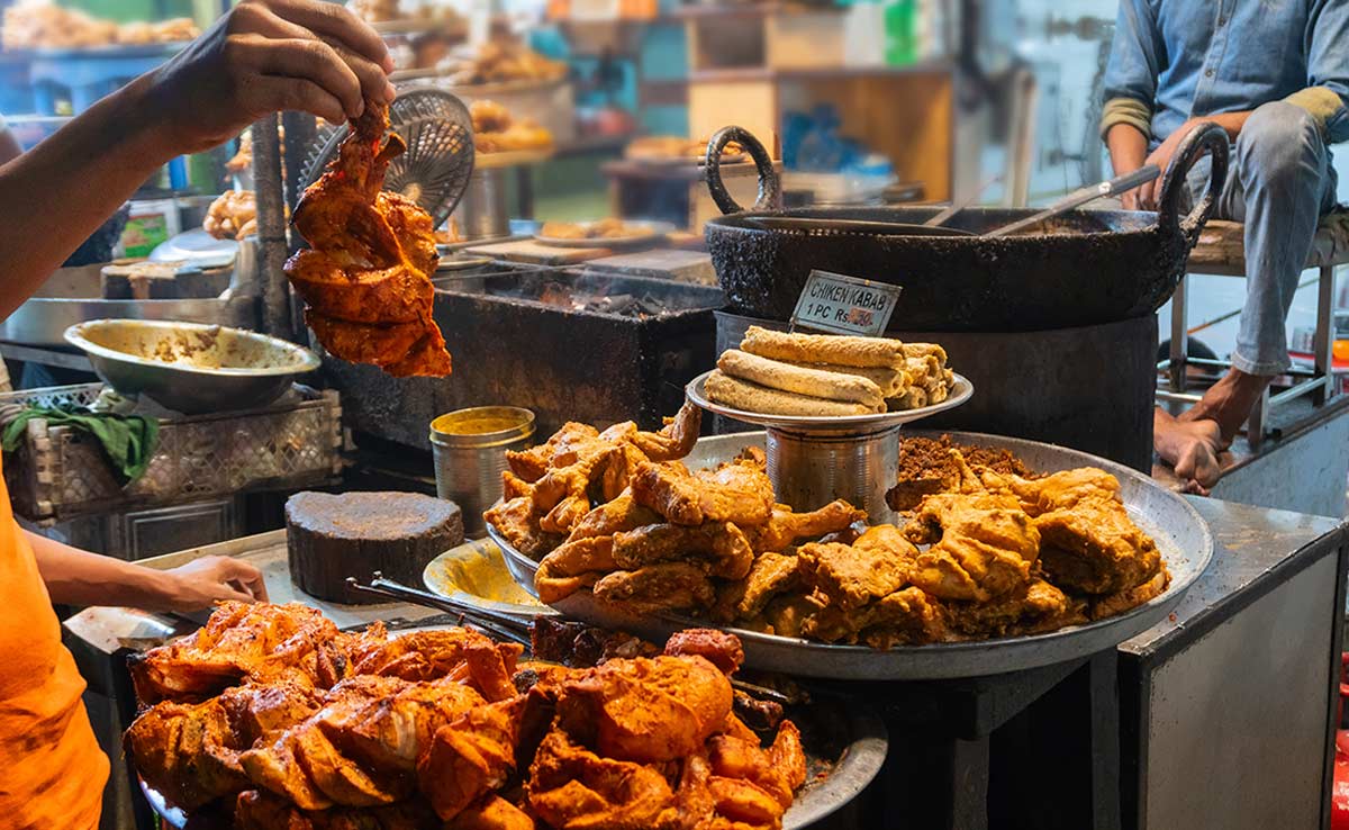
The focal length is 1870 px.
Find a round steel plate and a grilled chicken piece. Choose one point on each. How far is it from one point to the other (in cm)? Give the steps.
Round steel plate: pixel (940, 657), depth ~ 128.9 cm
Grilled chicken piece: pixel (367, 258), depth ~ 141.7 cm
Difference across the image ~ 50.4 cm
Depth difference = 141.7 - 128.9 = 12.8 cm
Straight-line distance = sqrt(difference across the image**2 + depth difference**2) = sqrt(50.4**2 + 12.8**2) = 52.0 cm
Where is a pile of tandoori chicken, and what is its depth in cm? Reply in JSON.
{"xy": [821, 551], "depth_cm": 132.5}
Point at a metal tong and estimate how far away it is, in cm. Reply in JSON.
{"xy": [508, 623], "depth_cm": 145.8}
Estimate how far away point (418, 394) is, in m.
2.715
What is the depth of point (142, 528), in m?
2.631
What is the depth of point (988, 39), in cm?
71.7
